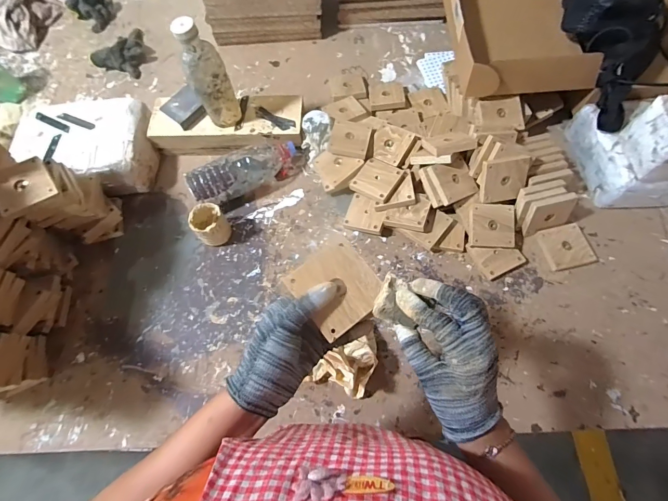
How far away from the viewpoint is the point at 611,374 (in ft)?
1.99

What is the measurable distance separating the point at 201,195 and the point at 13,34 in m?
0.79

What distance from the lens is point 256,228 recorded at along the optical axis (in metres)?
0.75

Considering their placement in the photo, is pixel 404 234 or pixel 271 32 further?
pixel 271 32

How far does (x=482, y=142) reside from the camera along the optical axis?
678 millimetres

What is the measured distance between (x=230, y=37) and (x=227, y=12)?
0.233 ft

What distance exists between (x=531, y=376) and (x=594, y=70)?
578 mm

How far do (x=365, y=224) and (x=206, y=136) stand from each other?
1.336ft

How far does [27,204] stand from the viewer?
541mm

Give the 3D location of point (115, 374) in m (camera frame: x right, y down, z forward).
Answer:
(-0.388, 0.220, 0.626)

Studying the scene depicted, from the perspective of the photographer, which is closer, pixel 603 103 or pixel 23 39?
pixel 603 103

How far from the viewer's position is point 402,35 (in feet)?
3.07

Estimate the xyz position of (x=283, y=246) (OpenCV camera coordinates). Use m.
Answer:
(-0.105, -0.008, 0.732)

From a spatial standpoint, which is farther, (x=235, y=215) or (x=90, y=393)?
(x=235, y=215)

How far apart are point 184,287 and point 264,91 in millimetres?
530

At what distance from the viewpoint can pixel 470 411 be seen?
316 mm

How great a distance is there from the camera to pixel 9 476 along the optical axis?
4.250ft

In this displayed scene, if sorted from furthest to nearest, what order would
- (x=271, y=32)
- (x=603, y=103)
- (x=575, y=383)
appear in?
(x=271, y=32) → (x=603, y=103) → (x=575, y=383)

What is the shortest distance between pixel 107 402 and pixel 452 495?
1.967 ft

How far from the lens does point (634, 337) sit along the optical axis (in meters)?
0.63

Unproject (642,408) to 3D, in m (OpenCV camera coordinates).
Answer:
(0.511, 0.261, 0.583)

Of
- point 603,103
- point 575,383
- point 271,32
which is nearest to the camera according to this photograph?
point 575,383

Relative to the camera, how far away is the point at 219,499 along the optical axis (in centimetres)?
23.5
